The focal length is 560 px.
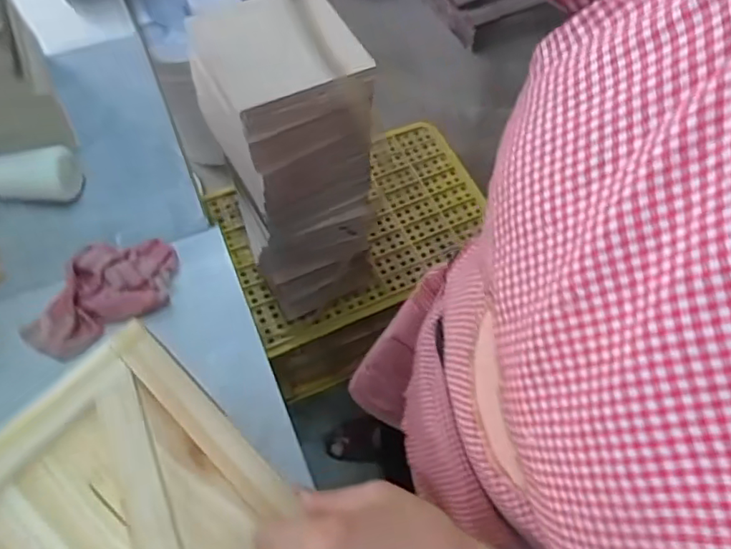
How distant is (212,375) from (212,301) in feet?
0.316

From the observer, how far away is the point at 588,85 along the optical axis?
0.592 feet

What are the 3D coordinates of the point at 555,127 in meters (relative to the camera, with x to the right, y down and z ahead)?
(0.065, -0.050, 0.189)

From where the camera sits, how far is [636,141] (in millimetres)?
164

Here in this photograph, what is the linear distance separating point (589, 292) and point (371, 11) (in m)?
2.077

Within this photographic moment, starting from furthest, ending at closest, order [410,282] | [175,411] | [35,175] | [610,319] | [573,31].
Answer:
[410,282], [35,175], [175,411], [573,31], [610,319]

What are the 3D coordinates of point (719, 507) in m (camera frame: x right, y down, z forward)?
(0.090, 0.059, 0.138)

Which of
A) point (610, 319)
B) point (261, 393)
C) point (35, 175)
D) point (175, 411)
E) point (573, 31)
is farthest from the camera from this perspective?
point (35, 175)

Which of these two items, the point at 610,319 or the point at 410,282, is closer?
the point at 610,319

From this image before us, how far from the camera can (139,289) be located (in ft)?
2.173

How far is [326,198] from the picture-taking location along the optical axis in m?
0.845

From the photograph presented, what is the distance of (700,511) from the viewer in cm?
14.2

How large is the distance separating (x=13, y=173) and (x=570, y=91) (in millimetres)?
736

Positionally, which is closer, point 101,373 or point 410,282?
point 101,373

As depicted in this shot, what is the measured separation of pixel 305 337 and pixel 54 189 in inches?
19.77

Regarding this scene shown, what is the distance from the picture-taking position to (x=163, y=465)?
0.363m

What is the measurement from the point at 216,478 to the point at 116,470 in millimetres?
63

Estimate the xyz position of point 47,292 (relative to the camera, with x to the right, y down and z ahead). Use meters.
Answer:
(-0.380, 0.021, 0.694)

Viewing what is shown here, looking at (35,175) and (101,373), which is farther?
(35,175)

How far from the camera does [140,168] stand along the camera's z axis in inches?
30.09

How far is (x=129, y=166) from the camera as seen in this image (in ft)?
2.509

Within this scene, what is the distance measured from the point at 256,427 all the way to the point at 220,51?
0.432 metres

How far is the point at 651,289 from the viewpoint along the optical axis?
6.06 inches
